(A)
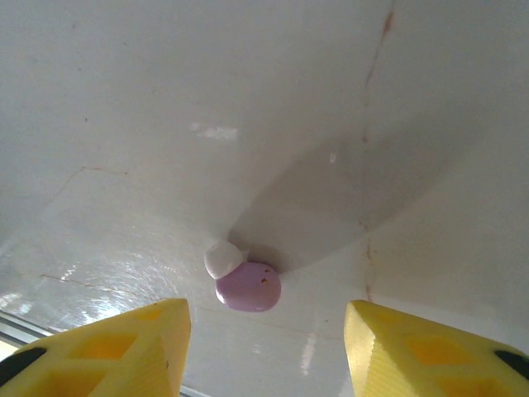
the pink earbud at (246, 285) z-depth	103 mm
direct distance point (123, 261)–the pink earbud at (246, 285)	65 mm
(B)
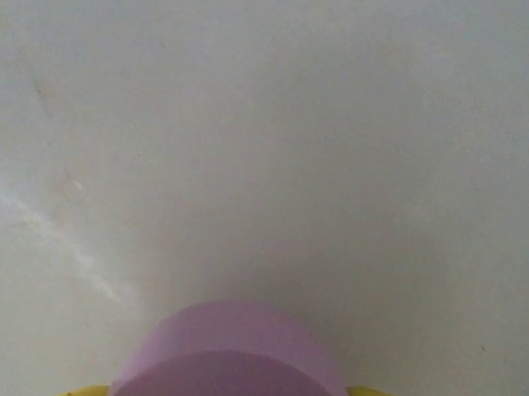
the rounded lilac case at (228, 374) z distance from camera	70 mm
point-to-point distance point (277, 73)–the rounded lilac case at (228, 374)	54 mm
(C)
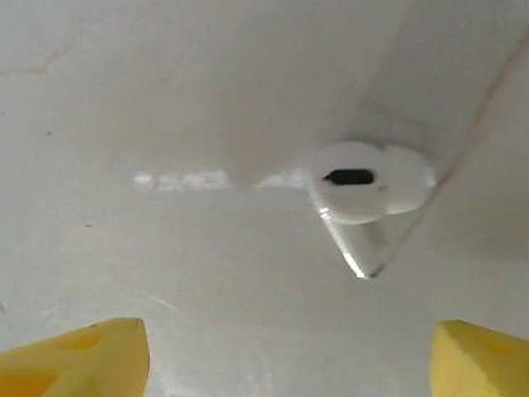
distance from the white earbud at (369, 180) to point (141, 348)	54 mm
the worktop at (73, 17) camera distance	97 mm
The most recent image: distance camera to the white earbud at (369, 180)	99 mm
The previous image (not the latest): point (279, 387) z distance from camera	71 mm
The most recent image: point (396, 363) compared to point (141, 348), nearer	point (141, 348)
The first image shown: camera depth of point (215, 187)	97 mm
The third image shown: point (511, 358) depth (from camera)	74 mm
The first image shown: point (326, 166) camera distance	81 mm
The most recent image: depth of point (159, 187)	116 mm
